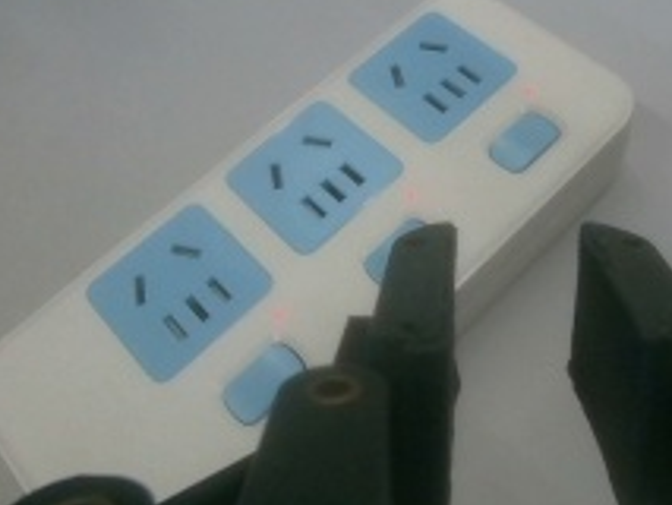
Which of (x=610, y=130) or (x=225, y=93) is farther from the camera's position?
(x=225, y=93)

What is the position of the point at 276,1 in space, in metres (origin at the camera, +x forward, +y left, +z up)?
(0.249, 0.020, 0.090)

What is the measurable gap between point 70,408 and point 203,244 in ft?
0.149

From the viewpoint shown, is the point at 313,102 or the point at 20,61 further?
the point at 20,61

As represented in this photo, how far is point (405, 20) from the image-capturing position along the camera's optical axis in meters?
0.194

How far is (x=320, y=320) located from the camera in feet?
0.515

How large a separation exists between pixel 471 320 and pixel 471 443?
3.1 cm

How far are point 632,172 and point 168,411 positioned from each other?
5.39 inches

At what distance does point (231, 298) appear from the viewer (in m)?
0.164

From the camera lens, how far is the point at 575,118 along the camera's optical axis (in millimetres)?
165

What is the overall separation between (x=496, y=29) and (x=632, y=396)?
0.442 ft

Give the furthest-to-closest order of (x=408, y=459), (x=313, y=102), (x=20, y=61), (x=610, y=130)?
1. (x=20, y=61)
2. (x=313, y=102)
3. (x=610, y=130)
4. (x=408, y=459)

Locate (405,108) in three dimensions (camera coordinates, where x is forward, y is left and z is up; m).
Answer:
(0.177, -0.018, 0.037)

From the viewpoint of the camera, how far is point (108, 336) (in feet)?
0.549

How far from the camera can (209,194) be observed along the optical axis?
0.179 metres

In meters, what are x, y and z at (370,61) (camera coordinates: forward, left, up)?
(0.187, -0.010, 0.052)

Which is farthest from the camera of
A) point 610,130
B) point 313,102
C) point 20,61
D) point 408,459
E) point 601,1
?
point 20,61

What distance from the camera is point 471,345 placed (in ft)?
0.578

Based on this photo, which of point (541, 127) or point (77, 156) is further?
point (77, 156)

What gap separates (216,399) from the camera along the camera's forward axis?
0.155m

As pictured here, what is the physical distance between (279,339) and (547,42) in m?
0.105

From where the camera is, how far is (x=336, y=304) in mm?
158
